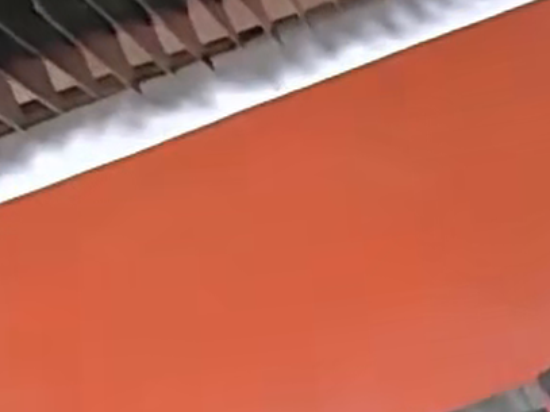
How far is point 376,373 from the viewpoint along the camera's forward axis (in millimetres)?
366

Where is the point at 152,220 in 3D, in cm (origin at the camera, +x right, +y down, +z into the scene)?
(-4.4, 0.5, 40.4)

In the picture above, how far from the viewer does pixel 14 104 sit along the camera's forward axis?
40.1 cm

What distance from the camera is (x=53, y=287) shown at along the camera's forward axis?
0.383 metres

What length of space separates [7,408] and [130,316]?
47mm

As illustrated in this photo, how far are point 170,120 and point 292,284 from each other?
0.091 metres

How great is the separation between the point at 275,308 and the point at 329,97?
10.1cm

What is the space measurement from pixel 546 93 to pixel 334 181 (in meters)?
0.094

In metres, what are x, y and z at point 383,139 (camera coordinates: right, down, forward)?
(0.043, -0.026, 0.427)

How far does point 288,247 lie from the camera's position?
400 mm

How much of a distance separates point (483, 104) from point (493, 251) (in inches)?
2.70

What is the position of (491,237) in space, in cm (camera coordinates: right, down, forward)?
(8.1, 1.2, 39.6)

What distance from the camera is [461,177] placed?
0.413 meters

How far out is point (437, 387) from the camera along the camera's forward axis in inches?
14.21

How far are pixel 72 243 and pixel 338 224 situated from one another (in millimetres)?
95

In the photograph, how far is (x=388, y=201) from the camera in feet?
1.348

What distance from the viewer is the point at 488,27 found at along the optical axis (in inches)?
17.85

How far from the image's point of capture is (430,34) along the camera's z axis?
455 millimetres
